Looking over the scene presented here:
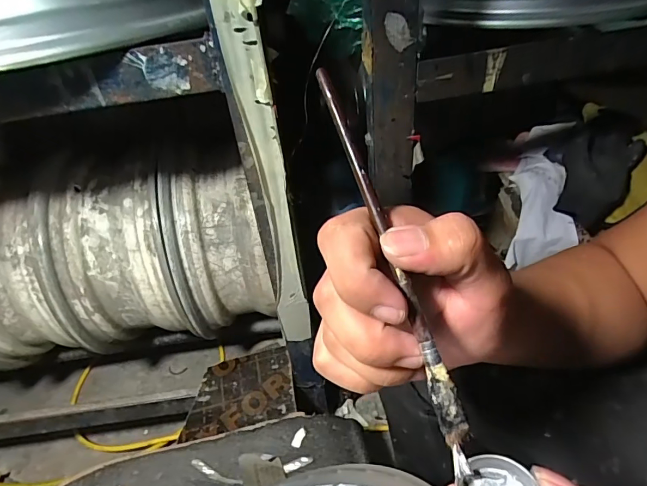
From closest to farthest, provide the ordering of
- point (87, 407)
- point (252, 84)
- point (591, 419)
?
point (591, 419) → point (252, 84) → point (87, 407)

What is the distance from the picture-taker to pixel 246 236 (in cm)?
64.6

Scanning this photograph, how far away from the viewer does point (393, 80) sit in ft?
1.504

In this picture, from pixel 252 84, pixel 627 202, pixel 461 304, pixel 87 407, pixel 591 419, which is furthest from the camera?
pixel 87 407

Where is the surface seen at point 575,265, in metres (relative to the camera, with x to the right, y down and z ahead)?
(0.192, 0.017, 0.324)

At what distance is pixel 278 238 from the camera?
53.2 cm

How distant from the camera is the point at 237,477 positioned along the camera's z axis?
1.942 feet

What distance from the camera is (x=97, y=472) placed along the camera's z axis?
2.048 feet

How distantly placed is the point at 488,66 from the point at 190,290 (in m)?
0.505

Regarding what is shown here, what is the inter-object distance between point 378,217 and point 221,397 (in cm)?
63.1

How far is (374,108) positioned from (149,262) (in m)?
0.403

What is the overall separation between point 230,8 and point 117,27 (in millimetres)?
103

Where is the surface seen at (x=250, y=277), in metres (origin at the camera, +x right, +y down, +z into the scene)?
(-0.116, 0.055, 0.669)

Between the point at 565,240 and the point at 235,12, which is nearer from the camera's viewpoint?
the point at 235,12

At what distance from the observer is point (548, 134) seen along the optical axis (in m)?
0.774

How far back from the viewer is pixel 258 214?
0.509m

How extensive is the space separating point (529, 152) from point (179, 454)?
2.557 ft

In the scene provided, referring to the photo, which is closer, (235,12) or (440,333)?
(440,333)

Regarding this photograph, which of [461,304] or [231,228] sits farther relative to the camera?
[231,228]

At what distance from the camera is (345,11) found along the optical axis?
0.462 meters

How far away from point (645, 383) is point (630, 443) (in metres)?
0.053

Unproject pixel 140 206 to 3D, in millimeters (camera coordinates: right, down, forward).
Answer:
(-277, -55, 642)

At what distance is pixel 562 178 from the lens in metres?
0.728
